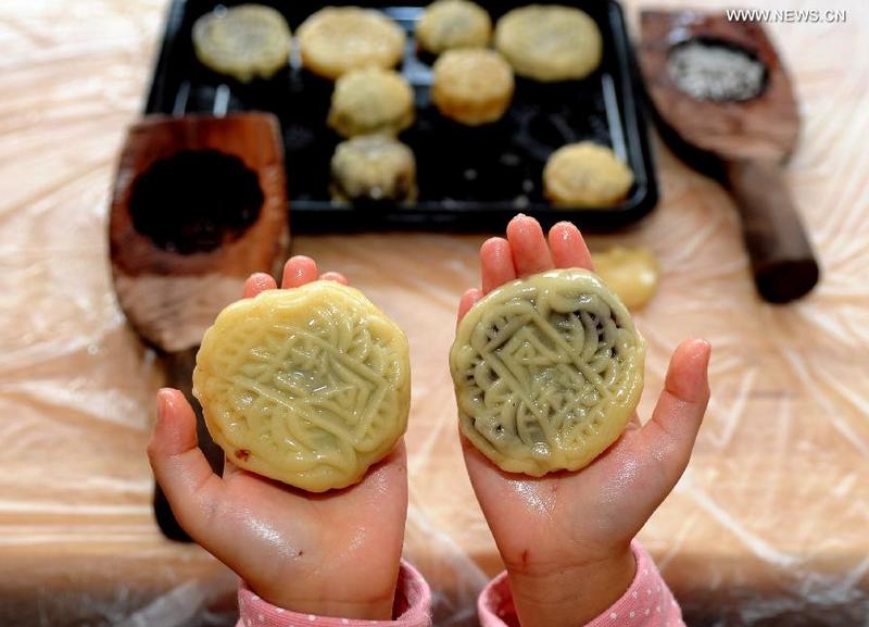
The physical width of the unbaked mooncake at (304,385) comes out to 7.2 centimeters.
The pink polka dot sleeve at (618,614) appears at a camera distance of 44.5 centimeters.
